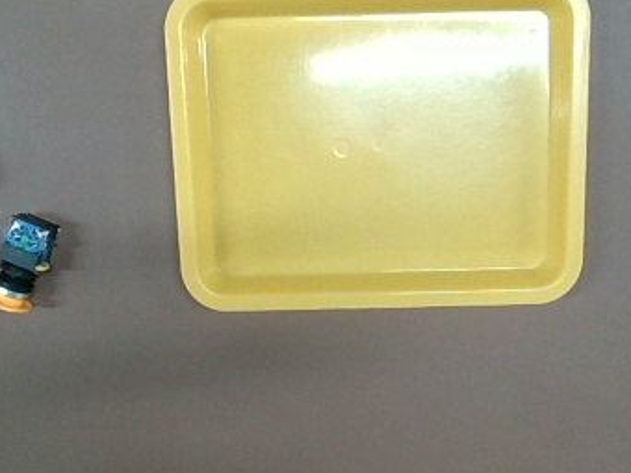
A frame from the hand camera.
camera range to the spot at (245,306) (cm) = 60.1
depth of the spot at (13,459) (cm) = 66.6
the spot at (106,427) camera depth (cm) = 65.6
